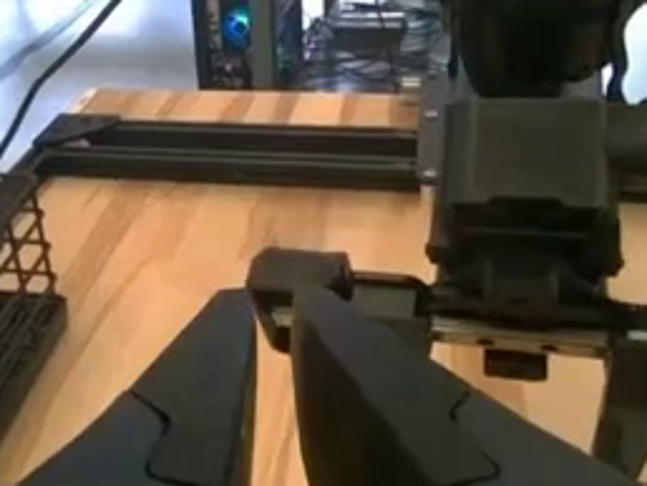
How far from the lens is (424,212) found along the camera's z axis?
1.945 feet

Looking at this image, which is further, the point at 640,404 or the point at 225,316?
the point at 640,404

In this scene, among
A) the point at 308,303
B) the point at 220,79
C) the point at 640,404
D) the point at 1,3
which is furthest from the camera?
the point at 1,3

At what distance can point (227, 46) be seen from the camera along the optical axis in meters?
2.52

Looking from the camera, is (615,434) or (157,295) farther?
(157,295)

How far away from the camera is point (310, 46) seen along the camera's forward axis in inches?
111.56

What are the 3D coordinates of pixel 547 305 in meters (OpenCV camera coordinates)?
(0.068, 0.019, 0.268)

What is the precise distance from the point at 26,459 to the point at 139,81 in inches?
105.06

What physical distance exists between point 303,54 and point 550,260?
2.57m

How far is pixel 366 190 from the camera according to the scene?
0.62 meters

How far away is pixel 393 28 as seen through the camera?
294.4 cm

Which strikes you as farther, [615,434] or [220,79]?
[220,79]

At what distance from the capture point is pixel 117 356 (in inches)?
18.20

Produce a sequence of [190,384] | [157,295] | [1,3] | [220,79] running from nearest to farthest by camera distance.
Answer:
[190,384], [157,295], [220,79], [1,3]

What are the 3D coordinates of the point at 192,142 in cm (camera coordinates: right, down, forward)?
(-11.1, -8.5, 67.5)

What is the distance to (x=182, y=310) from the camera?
0.50 meters

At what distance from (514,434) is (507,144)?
20.7 centimetres

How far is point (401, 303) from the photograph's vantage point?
10.84 inches

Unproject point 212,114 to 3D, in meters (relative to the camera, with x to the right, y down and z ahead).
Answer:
(-0.102, -0.117, 0.733)

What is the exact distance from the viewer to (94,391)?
17.25 inches

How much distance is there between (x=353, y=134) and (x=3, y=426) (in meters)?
0.37

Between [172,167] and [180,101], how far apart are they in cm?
14.0
